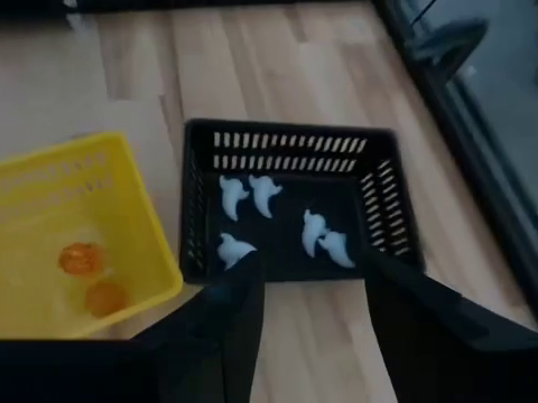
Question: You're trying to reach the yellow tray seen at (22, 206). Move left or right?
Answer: Left

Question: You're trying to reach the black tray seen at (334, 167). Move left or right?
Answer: Right

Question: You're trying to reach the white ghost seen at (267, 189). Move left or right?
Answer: Left

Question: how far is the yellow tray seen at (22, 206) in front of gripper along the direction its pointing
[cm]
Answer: About 12.7 cm

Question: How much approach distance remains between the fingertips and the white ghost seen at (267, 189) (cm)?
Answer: About 17.2 cm

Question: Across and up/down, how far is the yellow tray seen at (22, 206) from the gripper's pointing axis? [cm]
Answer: 17.9 cm to the left / 3.0 cm down

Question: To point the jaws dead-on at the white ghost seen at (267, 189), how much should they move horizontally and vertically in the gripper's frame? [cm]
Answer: 1.9 cm to the left / 3.4 cm down

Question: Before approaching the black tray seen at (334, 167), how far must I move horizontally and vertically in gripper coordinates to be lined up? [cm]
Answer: 3.5 cm to the right / 2.1 cm down

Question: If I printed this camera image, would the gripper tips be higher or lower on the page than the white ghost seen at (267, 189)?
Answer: Lower

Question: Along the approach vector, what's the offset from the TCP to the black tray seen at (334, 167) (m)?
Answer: About 0.192 m

